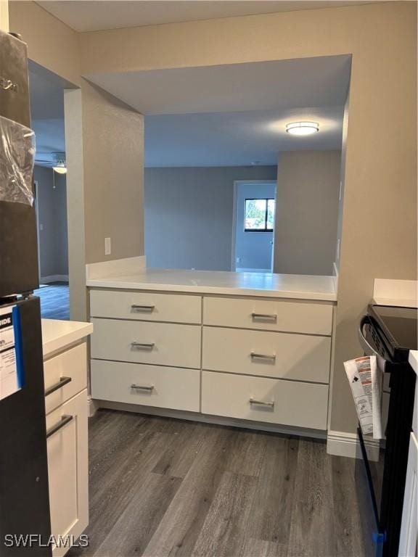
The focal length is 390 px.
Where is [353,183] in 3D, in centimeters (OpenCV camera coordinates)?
(73, -48, 197)

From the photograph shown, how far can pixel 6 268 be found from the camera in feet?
2.63

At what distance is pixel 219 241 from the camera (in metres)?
7.43

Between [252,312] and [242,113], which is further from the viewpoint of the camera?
[242,113]

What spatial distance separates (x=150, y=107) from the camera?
9.11 ft

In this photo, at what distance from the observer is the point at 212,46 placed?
6.73ft

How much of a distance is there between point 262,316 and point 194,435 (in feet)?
2.68

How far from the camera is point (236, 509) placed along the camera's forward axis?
5.57 feet

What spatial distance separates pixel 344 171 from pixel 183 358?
139 centimetres

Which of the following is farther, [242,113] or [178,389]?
[242,113]

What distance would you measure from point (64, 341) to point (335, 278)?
1757mm

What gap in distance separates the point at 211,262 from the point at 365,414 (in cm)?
633

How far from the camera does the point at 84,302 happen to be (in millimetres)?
2453

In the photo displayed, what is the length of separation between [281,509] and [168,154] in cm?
535

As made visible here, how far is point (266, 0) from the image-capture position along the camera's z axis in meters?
1.85

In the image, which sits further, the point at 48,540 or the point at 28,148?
the point at 48,540

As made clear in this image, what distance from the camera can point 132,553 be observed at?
145 centimetres

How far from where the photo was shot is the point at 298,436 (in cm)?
231

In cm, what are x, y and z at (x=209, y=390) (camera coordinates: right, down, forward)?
(0, 67, 233)

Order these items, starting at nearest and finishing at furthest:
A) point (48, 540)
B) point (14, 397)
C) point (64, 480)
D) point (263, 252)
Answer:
1. point (14, 397)
2. point (48, 540)
3. point (64, 480)
4. point (263, 252)

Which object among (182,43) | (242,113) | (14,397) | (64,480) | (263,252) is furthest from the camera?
(263,252)

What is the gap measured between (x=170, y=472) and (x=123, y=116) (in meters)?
2.27

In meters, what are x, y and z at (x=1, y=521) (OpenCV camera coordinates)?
(-0.46, 0.53, 0.86)
